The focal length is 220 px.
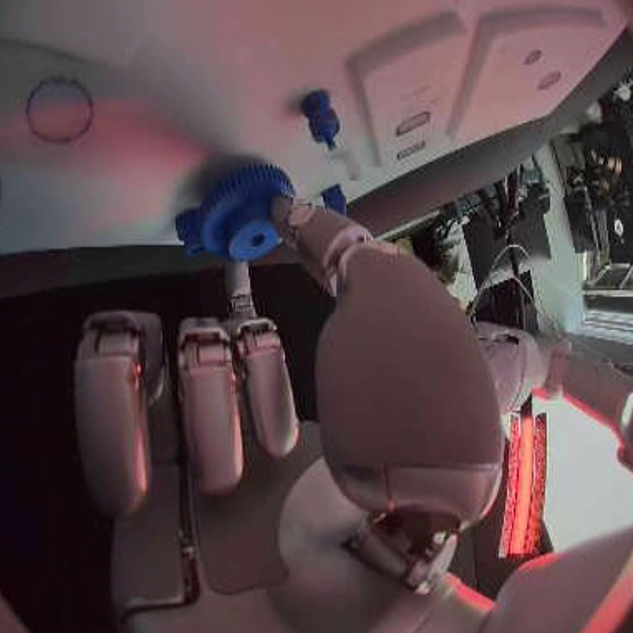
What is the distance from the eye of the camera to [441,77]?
7.7 cm

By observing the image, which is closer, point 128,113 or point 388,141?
point 128,113

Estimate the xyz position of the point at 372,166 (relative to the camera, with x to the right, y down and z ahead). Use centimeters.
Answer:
(4.9, -10.2, 17.1)

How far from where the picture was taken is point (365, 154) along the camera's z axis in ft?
0.49

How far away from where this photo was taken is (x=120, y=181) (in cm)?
6.9

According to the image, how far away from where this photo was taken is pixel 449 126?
130 millimetres

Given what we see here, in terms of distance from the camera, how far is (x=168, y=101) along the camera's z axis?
52mm

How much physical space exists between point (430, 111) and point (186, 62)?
132 millimetres

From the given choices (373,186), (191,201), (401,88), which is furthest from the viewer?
(373,186)

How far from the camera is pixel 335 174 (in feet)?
0.54

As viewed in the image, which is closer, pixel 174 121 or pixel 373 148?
pixel 174 121

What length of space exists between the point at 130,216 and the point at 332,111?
0.385 feet

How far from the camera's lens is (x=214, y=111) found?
6.7 cm

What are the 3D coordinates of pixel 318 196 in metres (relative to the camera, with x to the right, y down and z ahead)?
(0.003, -0.089, 0.195)

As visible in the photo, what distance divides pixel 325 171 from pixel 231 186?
0.269 feet

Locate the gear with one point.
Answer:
(234, 212)

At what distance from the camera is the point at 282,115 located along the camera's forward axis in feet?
0.28

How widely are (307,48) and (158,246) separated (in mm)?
153
